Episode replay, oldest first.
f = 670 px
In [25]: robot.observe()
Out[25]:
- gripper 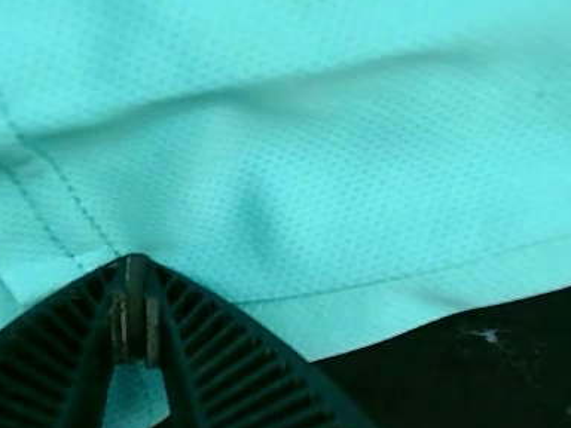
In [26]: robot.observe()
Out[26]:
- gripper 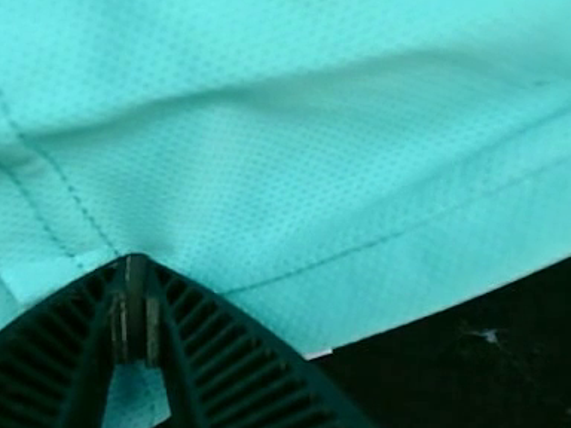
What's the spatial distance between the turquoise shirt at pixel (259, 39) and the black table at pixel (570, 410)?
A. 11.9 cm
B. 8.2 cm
A.
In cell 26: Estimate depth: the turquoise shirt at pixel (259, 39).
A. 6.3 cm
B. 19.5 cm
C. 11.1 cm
C.
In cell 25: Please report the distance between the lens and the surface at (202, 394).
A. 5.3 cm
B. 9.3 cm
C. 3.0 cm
B.
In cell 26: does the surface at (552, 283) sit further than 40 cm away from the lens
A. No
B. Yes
A.
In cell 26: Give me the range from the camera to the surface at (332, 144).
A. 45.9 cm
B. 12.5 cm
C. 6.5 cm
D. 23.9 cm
B.
